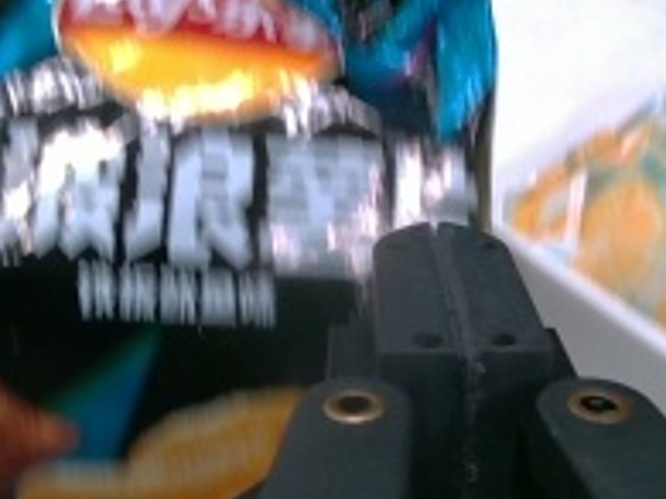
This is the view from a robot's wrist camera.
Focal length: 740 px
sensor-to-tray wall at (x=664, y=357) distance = 17.4 centimetres.
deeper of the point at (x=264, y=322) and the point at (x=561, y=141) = The point at (x=561, y=141).
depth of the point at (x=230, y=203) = 13.5 centimetres.
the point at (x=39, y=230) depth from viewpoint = 12.1 centimetres.
